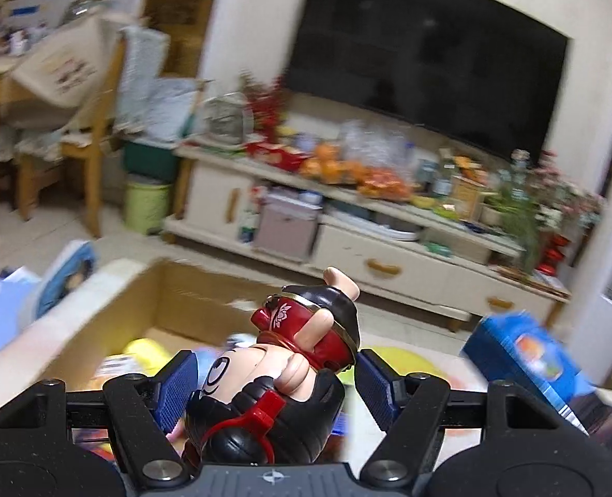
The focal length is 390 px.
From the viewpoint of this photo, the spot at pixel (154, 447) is 0.067 metres away.
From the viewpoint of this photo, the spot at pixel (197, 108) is 1.602 metres away.
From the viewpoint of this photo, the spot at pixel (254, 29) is 1.627 metres away.
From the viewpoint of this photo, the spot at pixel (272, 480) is 0.059 metres away.
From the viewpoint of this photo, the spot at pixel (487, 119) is 1.532 metres away.
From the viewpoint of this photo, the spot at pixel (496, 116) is 1.520 metres away.
